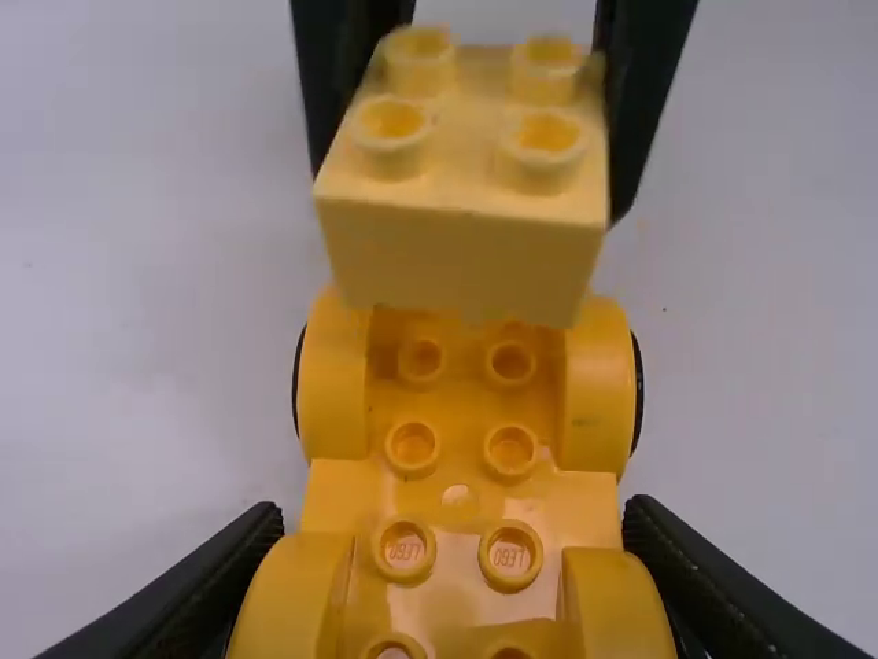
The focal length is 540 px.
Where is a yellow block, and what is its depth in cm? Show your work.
Position in the image: (461, 181)
Edge pixels: (323, 165), (607, 186)
Size in the image = √((607 − 323)² + (186 − 165)²) = 285 px
True size ≈ 3.2 cm
Depth = focal length × true size ÷ size in the image = 540 × 3.2 ÷ 285 = 6.1 cm
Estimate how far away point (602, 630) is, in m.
0.067
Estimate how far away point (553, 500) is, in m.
0.087
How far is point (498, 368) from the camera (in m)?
0.097
